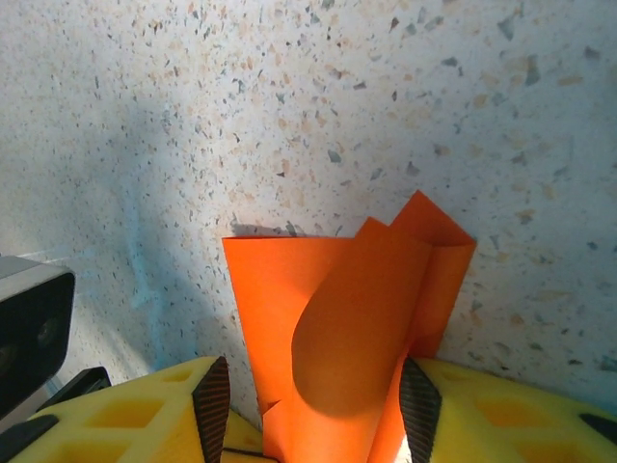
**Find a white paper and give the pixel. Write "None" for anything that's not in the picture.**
None

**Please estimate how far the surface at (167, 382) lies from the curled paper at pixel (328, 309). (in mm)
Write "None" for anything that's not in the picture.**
~43mm

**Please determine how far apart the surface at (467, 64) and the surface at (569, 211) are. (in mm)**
~32mm

